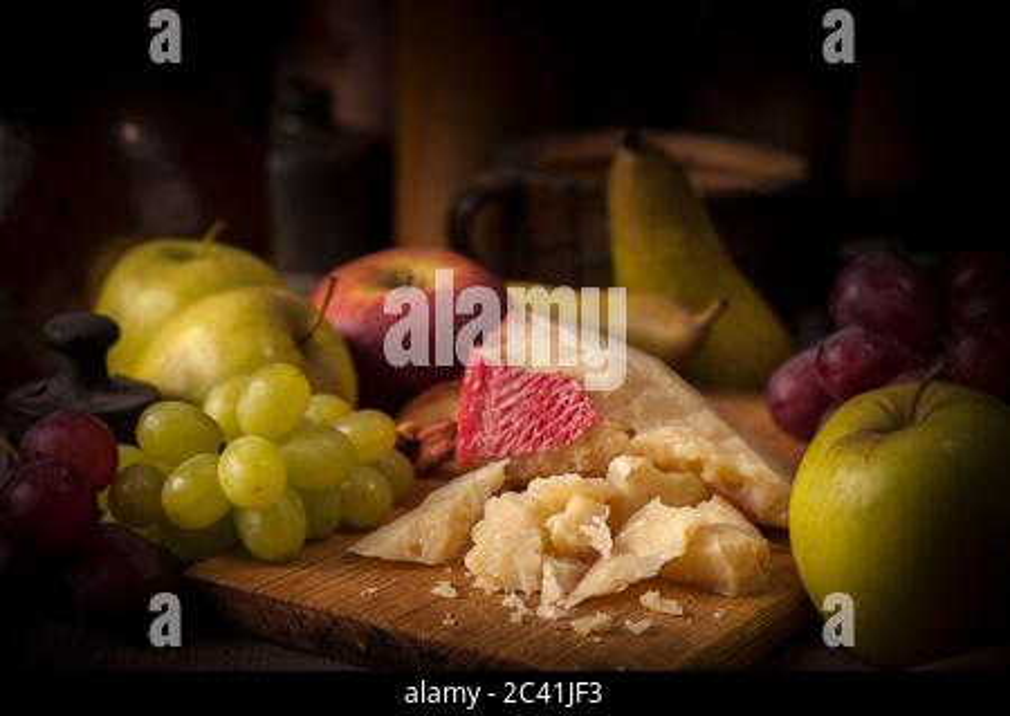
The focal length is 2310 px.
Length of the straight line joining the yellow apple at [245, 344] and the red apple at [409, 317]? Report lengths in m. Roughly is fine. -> around 0.09 m
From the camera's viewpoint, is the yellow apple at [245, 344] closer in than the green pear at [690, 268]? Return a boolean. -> true
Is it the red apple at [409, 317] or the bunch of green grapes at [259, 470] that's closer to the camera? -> the bunch of green grapes
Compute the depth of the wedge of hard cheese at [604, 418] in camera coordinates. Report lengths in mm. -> around 804 mm
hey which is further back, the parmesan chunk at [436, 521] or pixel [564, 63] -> pixel [564, 63]
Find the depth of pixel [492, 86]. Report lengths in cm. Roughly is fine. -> around 119 cm
